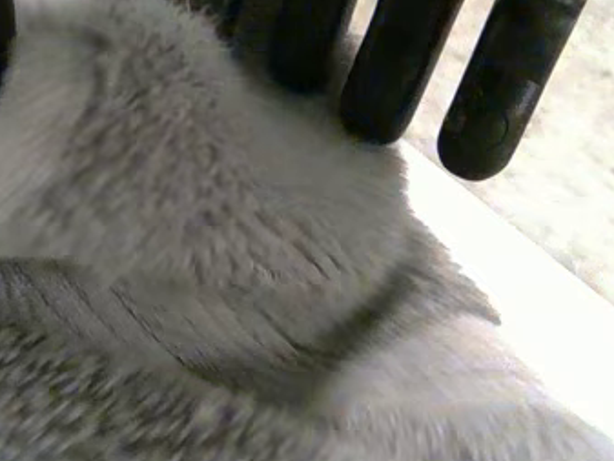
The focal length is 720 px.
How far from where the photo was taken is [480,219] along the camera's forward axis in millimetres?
580

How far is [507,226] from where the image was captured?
1.970 ft

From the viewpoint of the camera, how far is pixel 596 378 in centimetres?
48.9

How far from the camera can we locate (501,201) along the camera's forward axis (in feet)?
2.02

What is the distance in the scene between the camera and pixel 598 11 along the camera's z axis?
1.865ft

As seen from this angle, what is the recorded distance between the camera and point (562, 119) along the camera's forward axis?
1.940 feet

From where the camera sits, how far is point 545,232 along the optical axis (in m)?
0.61
